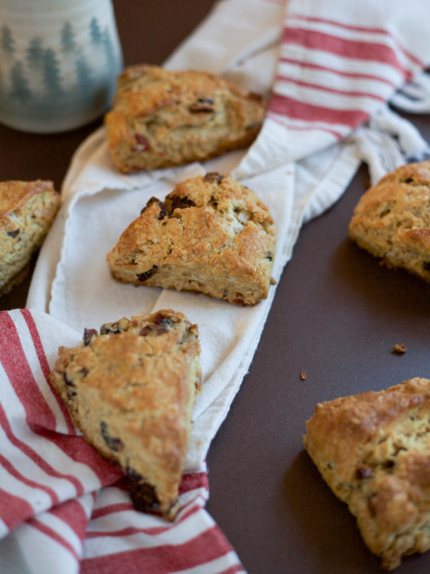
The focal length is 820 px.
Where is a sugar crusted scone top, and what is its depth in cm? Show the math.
Location: (201, 223)
Endpoints: (121, 235), (270, 216)
Span in pixels = sqrt((270 - 121)^2 + (235 - 216)^2) = 150 px
Actual span ≈ 8.2 cm
Distance = focal length * actual span / span in pixels = 820 * 8.2 / 150 = 44.8 cm
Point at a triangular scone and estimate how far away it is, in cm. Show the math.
Location: (136, 397)
Endpoints: (122, 319), (162, 512)
Span in pixels = sqrt((162 - 122)^2 + (512 - 319)^2) = 197 px
Actual span ≈ 9.4 cm
Distance = focal length * actual span / span in pixels = 820 * 9.4 / 197 = 39.1 cm
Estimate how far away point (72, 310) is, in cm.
45.1
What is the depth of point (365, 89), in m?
0.535
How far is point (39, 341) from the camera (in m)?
0.422
